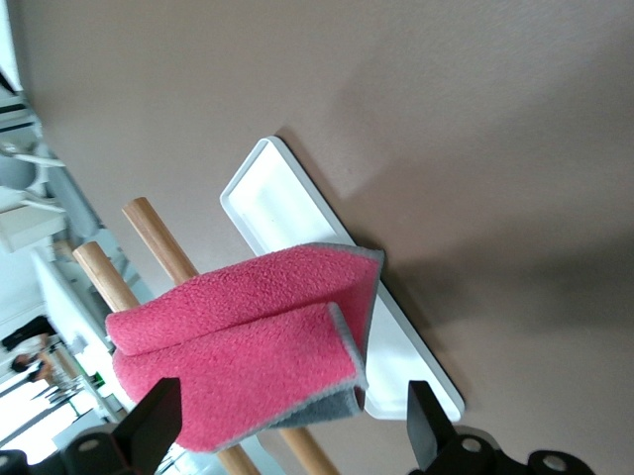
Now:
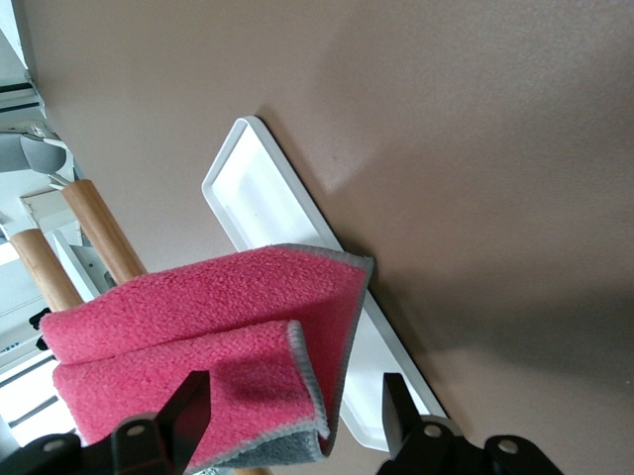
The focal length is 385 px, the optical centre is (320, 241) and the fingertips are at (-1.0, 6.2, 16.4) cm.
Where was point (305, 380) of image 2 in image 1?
[347, 346]
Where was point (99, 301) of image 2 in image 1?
[164, 298]
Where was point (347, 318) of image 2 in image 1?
[366, 301]
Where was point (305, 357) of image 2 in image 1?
[346, 329]
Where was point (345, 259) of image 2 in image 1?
[362, 253]
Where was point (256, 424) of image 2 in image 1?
[305, 387]
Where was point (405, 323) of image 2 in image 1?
[412, 303]
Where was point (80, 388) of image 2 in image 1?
[152, 371]
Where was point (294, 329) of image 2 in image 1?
[334, 308]
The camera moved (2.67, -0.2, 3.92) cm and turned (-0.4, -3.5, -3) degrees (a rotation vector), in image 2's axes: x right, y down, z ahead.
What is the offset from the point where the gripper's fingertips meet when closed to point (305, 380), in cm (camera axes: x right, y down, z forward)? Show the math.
In image 1: (347, 346)
Lens distortion: small
Without the rotation = (347, 346) rotated by (0.4, 3.5, 3) degrees = (365, 346)
Shift in x = 365 - 305 = 60 px
Pixels from centre = 365 - 320 = 45 px
Depth = (focal length * move right - pixels from centre * move ahead) / shift = (385 * 2.67 - 45 * 3.92) / 60 = (1027.95 - 176.4) / 60 = 851.55 / 60 = 14.2 cm
Right of the camera = (x - centre x) * depth / focal length = (305 - 320) * 14.2 / 385 = -0.6 cm
Down from the camera = (y - centre y) * depth / focal length = (380 - 241) * 14.2 / 385 = 5.1 cm
Offset = (right, down, depth) - fingertips = (-0.6, 5.1, 14.2) - (-1.0, 6.2, 16.4) = (0.4, -1.1, -2.2) cm
Between the fingers? maybe
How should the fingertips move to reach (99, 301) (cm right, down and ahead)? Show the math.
In image 1: (164, 298)
Lens distortion: small
Without the rotation = (164, 298) rotated by (0.4, 3.5, 3) degrees = (188, 287)
Shift in x = 188 - 99 = 89 px
Pixels from centre = 188 - 320 = -132 px
Depth = (focal length * move right - pixels from centre * move ahead) / shift = (385 * 2.67 - (-132) * 3.92) / 89 = (1027.95 - (-517.44)) / 89 = 1545.39 / 89 = 17.4 cm
Right of the camera = (x - centre x) * depth / focal length = (99 - 320) * 17.4 / 385 = -10.0 cm
Down from the camera = (y - centre y) * depth / focal length = (301 - 241) * 17.4 / 385 = 2.7 cm
Offset = (right, down, depth) - fingertips = (-10.0, 2.7, 17.4) - (-1.0, 6.2, 16.4) = (-9.0, -3.5, 1.0) cm
Between the fingers? no
